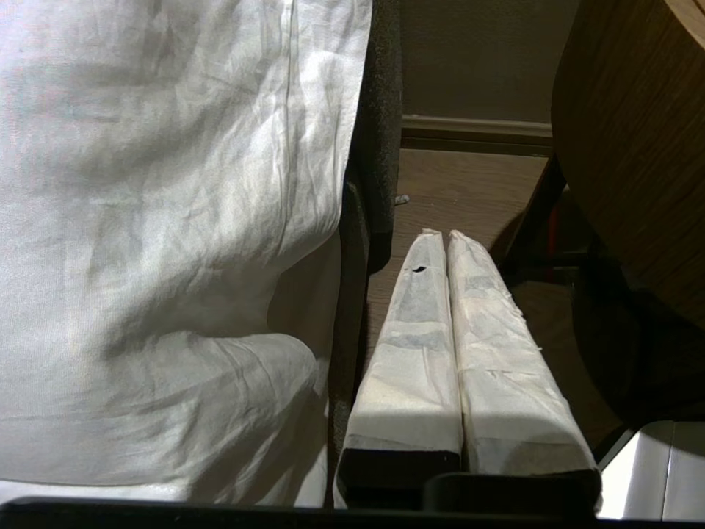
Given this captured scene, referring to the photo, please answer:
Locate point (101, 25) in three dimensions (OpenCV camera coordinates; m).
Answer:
(-0.074, -0.071, 0.151)

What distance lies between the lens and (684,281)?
0.881 ft

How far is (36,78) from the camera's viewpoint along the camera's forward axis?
141 mm

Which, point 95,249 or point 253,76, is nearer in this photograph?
point 95,249

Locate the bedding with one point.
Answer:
(135, 221)

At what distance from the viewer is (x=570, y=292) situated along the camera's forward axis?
73.5 cm

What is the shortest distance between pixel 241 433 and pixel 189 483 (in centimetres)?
2.7

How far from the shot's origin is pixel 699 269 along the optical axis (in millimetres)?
254

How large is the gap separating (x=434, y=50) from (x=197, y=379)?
0.646 metres

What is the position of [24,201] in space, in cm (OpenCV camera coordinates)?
(-8.7, -1.7, 13.9)

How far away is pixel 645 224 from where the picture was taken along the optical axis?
272 mm

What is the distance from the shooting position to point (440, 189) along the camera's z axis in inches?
35.54

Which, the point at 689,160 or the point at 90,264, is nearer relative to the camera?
the point at 90,264

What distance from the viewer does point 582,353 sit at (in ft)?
2.334

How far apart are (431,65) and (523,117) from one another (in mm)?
239

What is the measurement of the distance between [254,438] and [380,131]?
34.5cm

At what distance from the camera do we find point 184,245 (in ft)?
0.553

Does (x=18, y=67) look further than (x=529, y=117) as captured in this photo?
No
